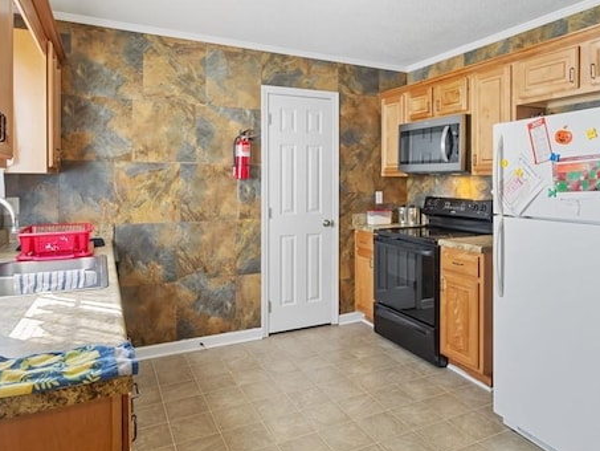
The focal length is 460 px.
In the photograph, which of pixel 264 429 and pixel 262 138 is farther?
pixel 262 138

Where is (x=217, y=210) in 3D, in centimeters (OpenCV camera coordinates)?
(-68, -13, 386)

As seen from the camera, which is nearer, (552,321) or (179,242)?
(552,321)

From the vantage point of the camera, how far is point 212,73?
377 centimetres

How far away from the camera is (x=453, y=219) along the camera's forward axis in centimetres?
389

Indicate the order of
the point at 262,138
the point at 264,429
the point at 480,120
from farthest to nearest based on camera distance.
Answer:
the point at 262,138, the point at 480,120, the point at 264,429

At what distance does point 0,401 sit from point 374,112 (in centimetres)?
401

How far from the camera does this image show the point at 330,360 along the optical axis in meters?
3.54

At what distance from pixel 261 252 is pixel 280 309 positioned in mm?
559

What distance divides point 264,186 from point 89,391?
3036 mm

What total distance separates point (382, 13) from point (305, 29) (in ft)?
2.13

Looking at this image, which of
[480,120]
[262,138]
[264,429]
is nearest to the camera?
[264,429]

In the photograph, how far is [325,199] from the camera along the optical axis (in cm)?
428

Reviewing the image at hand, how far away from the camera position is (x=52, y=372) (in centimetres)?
108

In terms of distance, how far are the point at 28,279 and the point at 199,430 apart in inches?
47.5

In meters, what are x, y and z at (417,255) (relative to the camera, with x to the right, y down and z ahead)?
(0.90, 0.23, 3.41)

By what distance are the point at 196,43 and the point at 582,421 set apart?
359cm

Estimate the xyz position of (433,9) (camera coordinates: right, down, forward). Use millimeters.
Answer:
(910, -1461, 3021)

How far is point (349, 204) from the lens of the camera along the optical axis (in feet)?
14.4

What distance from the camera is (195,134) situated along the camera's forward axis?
3749mm

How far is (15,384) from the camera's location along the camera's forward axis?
3.34ft

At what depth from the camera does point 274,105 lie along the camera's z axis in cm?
402

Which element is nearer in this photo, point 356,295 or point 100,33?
point 100,33
